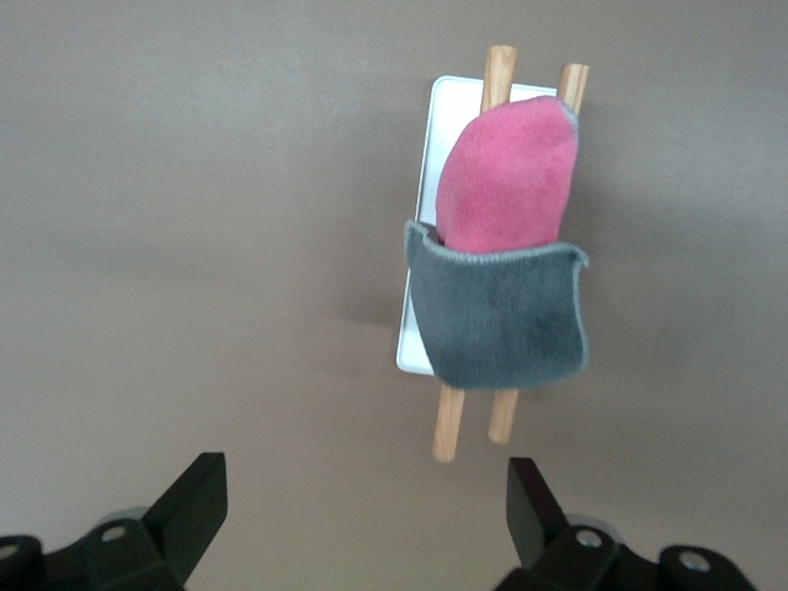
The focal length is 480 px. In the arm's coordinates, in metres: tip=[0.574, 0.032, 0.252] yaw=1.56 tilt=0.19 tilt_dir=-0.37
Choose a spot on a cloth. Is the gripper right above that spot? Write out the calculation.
Cloth: at (504, 246)
Spot straight below the gripper: (405, 295)
Offset right in the picture: about 0.062 m
Offset up in the picture: about 0.061 m
Picture right, in the arm's axes = (cos(yaw), sin(yaw)) = (cos(1.56), sin(1.56)) = (0.011, 1.000)
Picture up, in the arm's axes = (-sin(yaw), cos(yaw)) = (-1.000, 0.011)
Move = offset right * picture right + offset up * picture up = 0.062 * (0.011, 1.000) + 0.061 * (-1.000, 0.011) = (-0.060, 0.063) m
New position = tip + move = (0.574, 0.032) + (-0.060, 0.063) = (0.514, 0.095) m
Length of the move = sqrt((-0.060)^2 + 0.063^2) = 0.087 m
Lined up (within 0.02 m)? 0.087 >= 0.02, so no
